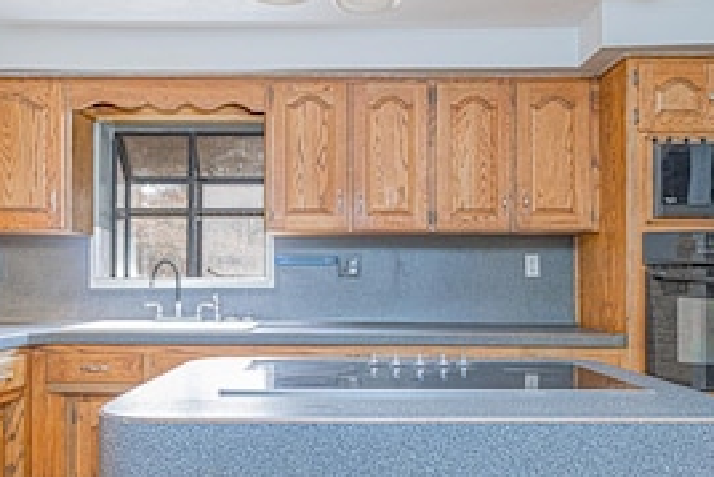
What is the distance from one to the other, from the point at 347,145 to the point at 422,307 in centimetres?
91

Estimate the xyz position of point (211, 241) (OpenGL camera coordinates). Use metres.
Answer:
(-0.76, -0.02, -4.30)

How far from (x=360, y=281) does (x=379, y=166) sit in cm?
63

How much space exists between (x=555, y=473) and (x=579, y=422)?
9 centimetres

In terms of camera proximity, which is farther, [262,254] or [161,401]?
[262,254]

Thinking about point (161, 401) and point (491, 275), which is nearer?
point (161, 401)

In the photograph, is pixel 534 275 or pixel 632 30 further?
pixel 534 275

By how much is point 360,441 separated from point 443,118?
2775 millimetres

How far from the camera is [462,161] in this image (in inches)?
152

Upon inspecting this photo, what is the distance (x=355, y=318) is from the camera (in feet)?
13.5

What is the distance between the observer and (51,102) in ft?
13.0

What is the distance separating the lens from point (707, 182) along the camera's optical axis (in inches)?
139

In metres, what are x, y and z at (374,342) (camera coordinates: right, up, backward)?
(0.07, -0.45, -3.44)

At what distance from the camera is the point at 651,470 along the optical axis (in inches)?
51.1

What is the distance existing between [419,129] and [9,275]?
2221 millimetres

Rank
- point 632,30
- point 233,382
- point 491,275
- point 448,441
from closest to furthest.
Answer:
point 448,441, point 233,382, point 632,30, point 491,275

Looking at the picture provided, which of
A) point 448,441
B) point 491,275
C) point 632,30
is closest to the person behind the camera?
point 448,441

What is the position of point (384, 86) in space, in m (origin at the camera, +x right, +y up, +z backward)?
(0.14, 0.72, -3.91)

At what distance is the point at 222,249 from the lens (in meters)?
4.30

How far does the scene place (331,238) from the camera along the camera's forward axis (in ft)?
13.6

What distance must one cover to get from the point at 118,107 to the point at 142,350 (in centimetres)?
125

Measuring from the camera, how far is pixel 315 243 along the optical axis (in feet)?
13.6

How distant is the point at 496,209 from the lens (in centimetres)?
385
